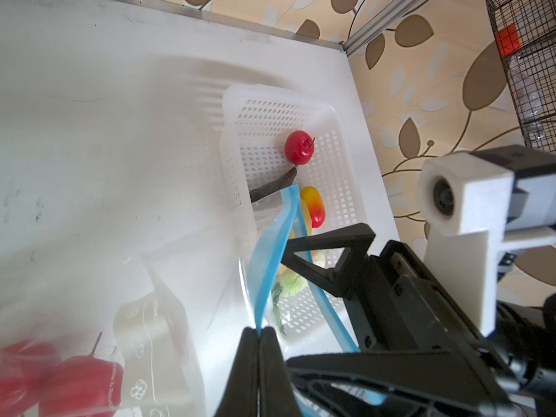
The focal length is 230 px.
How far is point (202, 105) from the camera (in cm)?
40.1
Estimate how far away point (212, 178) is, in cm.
38.9
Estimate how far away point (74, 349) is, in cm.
26.0
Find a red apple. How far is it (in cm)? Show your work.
Location: (300, 146)
Edges: (286, 141), (312, 154)
Size in the image = sqrt((312 - 286)^2 + (154 - 141)^2) = 29 px
Physical size ≈ 5.7 cm
Distance from the camera = focal length * physical size / size in the image = 230 * 5.7 / 29 = 45.2 cm
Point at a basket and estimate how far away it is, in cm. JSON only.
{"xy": [265, 112], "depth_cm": 38.2}
